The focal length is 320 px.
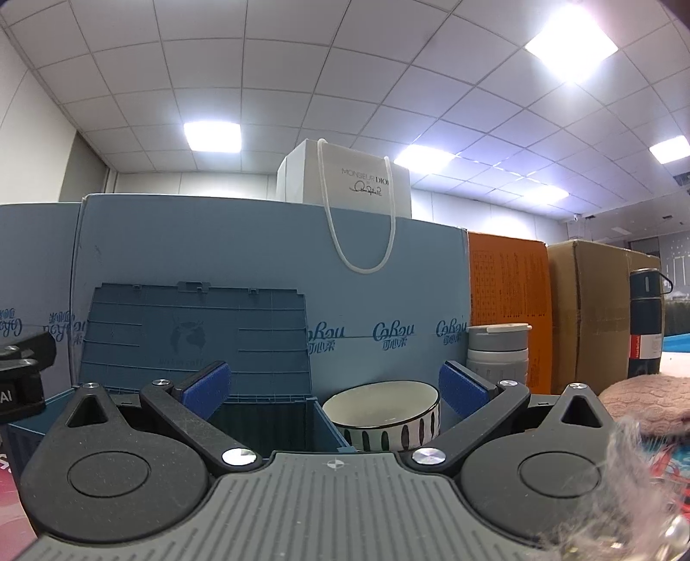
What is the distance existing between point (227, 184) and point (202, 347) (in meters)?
4.068

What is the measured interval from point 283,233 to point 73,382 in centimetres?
28.3

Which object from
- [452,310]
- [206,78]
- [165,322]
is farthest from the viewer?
[206,78]

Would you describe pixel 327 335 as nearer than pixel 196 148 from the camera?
Yes

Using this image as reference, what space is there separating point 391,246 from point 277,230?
0.413ft

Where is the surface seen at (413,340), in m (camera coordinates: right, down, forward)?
(0.092, 0.061, 0.357)

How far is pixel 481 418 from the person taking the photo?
70mm

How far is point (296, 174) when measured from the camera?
36.4 cm

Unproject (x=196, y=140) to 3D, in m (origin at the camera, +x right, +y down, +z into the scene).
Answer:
(-1.479, -1.573, 3.006)

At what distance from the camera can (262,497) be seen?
45mm

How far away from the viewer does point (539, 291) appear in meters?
0.459

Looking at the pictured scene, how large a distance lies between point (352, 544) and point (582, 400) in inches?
2.97

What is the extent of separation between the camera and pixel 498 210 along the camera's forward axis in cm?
468.5

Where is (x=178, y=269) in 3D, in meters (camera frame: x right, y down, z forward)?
(-0.143, -0.016, 0.276)

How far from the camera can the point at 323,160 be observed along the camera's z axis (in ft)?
1.156

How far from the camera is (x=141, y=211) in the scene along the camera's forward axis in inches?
10.55

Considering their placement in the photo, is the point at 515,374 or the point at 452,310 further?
the point at 452,310

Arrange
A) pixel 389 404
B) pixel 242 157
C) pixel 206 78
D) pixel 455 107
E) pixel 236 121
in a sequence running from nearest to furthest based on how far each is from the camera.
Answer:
pixel 389 404, pixel 206 78, pixel 455 107, pixel 236 121, pixel 242 157

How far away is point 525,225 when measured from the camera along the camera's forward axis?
4805 millimetres

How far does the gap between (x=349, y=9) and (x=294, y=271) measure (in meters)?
1.981

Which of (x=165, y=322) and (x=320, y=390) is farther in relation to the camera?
(x=320, y=390)

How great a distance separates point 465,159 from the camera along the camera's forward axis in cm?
335.3

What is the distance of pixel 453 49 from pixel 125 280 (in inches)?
94.04
